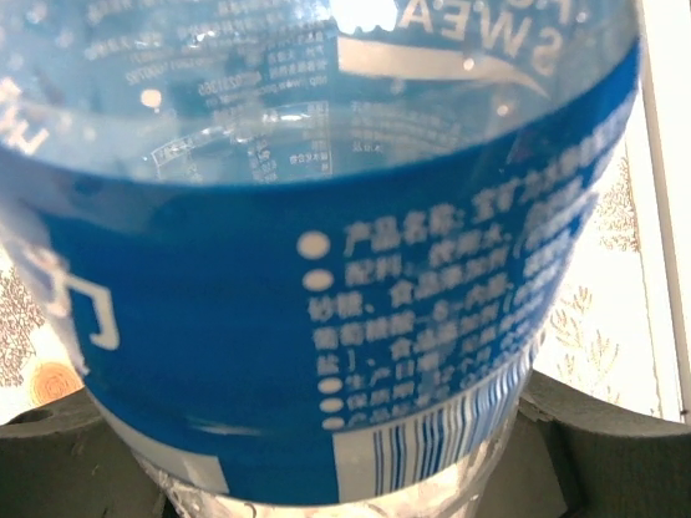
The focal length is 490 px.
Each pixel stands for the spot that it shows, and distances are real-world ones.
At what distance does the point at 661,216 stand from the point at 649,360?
0.083 m

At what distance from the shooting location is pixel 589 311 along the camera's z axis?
0.285 m

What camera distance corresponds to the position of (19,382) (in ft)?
1.073

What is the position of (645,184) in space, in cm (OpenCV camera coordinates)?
(16.8, -4.1, 27.8)

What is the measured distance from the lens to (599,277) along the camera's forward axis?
283mm

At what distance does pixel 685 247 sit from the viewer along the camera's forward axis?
0.913 ft

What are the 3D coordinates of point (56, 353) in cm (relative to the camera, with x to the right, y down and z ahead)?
(-19.7, 6.4, 32.2)

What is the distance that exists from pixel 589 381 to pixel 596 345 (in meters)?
0.022

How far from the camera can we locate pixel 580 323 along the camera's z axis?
0.939 ft

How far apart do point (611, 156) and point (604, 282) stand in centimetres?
7.1

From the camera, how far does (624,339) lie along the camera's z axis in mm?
285

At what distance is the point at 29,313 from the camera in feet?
1.057

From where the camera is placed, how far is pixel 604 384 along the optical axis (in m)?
0.287

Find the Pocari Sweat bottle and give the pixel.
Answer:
(310, 278)

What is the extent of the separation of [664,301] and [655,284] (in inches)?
0.44
